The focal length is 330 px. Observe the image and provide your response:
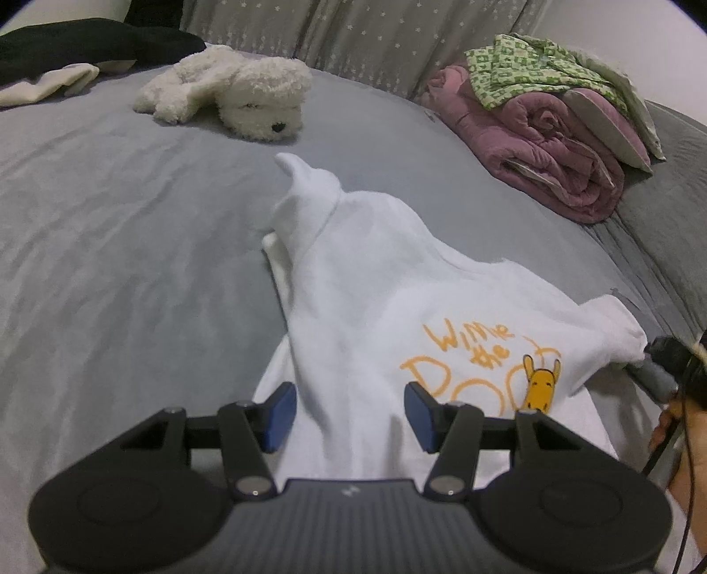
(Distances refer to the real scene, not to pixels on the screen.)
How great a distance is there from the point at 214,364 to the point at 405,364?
106 millimetres

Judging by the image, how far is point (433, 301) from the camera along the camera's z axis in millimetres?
229

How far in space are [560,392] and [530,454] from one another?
21.0 cm

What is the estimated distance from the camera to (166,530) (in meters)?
0.041

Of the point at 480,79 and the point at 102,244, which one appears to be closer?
the point at 102,244

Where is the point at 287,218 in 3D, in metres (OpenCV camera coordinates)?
(-0.039, -0.057, 0.192)

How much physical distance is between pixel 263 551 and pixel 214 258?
200mm

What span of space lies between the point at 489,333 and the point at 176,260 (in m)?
0.221

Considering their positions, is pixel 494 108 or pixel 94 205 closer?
pixel 94 205

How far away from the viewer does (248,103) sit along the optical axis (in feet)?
1.094

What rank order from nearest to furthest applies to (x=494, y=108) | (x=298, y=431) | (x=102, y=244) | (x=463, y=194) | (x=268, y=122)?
(x=298, y=431), (x=102, y=244), (x=268, y=122), (x=463, y=194), (x=494, y=108)

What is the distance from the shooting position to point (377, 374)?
17.7 cm

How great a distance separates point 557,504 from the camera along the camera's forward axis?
47 mm

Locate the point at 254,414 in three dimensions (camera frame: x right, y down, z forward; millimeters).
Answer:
(-31, 33, 99)

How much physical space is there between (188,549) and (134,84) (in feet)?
2.351

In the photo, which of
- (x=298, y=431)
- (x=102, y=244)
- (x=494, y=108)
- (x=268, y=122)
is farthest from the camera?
(x=494, y=108)

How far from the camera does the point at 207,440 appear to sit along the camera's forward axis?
0.284 feet

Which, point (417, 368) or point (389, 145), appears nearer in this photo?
point (417, 368)

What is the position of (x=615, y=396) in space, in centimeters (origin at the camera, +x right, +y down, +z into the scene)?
(31.8, 10.1, 29.6)

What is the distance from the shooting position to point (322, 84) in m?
0.781

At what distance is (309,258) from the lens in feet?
0.599

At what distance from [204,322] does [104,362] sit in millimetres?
63

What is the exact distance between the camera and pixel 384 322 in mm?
204
